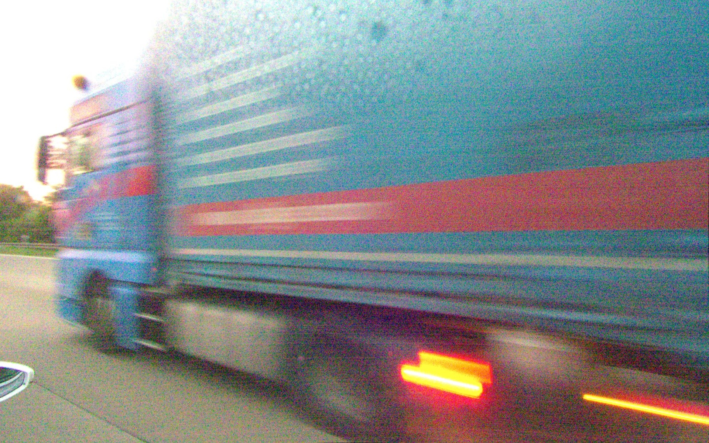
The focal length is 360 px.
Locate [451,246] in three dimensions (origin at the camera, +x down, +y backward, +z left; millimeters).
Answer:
(101, -2112, -563)

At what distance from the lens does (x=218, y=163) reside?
359cm

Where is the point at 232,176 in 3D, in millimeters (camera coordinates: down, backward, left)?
(-430, -3123, 1058)

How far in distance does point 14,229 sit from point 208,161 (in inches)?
1792

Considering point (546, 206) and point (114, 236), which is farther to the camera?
point (114, 236)

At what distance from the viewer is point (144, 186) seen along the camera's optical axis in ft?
12.9

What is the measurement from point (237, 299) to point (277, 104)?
1.74 metres

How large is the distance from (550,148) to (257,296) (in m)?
2.70

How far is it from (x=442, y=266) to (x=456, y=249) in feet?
0.41

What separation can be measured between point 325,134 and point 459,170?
1021 millimetres

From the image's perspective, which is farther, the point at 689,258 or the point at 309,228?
the point at 309,228

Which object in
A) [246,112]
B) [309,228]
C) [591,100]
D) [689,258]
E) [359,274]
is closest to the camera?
[689,258]

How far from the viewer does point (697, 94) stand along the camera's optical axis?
155 centimetres

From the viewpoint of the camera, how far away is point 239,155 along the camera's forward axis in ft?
10.2

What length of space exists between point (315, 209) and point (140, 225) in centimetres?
244

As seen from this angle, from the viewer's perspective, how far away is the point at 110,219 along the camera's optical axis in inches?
171

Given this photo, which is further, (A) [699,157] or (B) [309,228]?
(B) [309,228]

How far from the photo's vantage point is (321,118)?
2.65 m

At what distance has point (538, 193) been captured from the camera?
6.12 feet

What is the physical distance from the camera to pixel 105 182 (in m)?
4.44

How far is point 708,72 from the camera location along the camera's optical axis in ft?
5.01

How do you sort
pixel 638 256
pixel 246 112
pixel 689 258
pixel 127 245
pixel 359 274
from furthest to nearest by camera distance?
pixel 127 245 > pixel 246 112 > pixel 359 274 > pixel 638 256 > pixel 689 258

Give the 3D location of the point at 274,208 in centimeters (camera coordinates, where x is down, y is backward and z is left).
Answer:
(-15, -286, 63)
